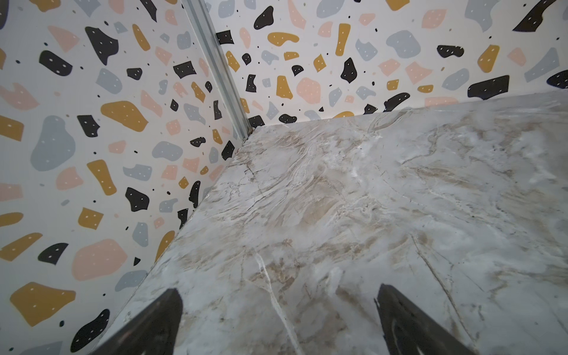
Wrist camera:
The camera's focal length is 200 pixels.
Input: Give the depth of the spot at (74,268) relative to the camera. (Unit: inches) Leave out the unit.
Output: 10.1
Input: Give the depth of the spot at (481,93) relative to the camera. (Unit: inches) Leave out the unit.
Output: 14.7
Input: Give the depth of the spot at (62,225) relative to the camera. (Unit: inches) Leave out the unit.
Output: 9.7
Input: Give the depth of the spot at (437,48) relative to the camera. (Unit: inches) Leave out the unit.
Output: 13.8
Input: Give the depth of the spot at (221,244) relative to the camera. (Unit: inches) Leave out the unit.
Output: 11.1
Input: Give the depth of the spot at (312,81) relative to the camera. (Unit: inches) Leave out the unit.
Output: 17.4
